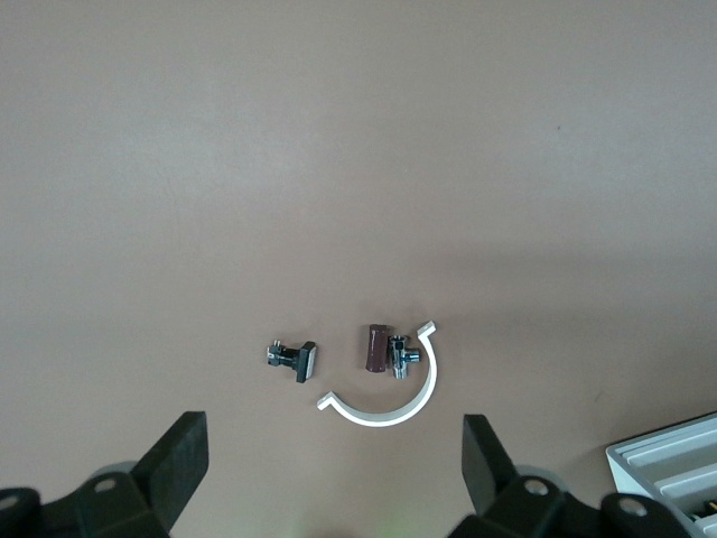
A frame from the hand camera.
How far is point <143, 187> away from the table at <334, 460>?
Approximately 468 millimetres.
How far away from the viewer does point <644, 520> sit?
Depth: 92 millimetres.
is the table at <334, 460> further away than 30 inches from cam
No
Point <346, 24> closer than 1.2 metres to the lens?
Yes
